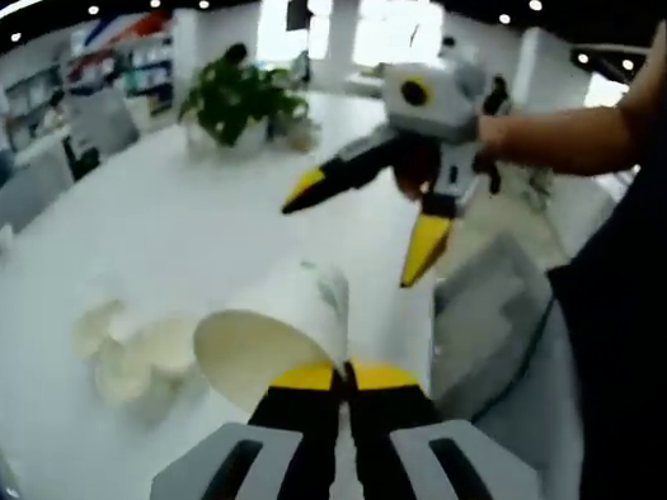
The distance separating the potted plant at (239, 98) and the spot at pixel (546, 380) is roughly 31.5 inches.
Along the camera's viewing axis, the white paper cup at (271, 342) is 3.8 inches out.
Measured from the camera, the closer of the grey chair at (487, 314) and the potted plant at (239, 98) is the grey chair.
